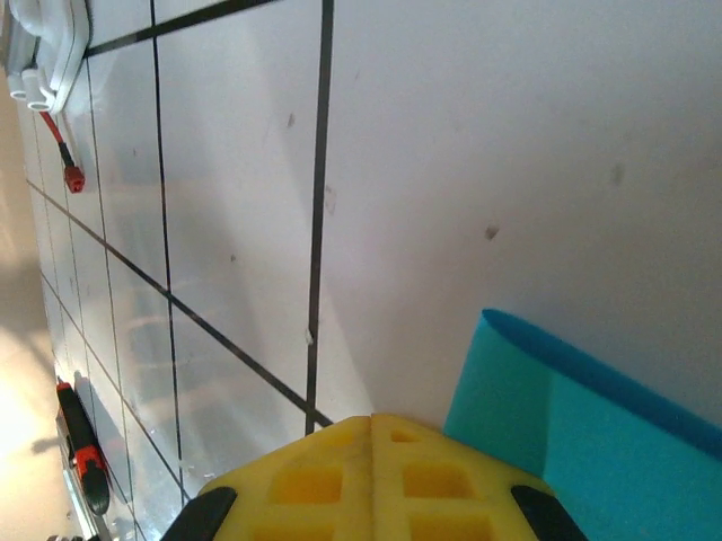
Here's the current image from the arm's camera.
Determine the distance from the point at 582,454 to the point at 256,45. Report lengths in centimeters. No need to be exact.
Approximately 11 cm.

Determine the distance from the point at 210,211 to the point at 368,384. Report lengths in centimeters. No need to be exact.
Approximately 8 cm.

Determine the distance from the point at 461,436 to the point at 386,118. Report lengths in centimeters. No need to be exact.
Approximately 6 cm.

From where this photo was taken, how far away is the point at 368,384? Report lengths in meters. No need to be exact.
Approximately 0.10 m.

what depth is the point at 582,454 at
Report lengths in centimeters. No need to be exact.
Approximately 6 cm.

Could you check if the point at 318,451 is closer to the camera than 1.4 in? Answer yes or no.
No.

